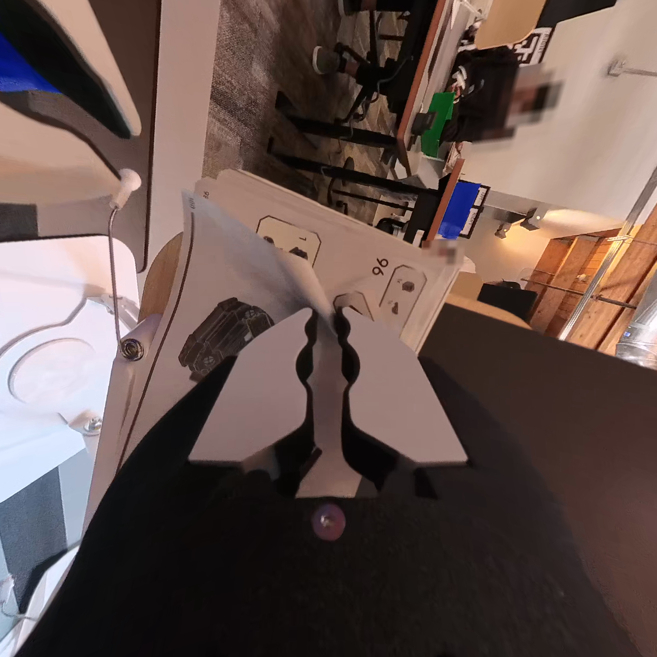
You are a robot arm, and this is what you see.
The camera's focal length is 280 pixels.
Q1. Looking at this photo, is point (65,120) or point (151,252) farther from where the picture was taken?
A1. Point (151,252).

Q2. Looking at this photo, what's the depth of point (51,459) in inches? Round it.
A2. Approx. 11 in.

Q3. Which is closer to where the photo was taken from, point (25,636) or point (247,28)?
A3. Point (25,636).

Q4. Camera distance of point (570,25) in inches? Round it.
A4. Approx. 118 in.

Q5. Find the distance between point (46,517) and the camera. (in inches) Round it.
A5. Approx. 12 in.

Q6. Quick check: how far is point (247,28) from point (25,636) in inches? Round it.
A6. Approx. 68 in.

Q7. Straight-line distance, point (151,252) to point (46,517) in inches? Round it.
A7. Approx. 12 in.

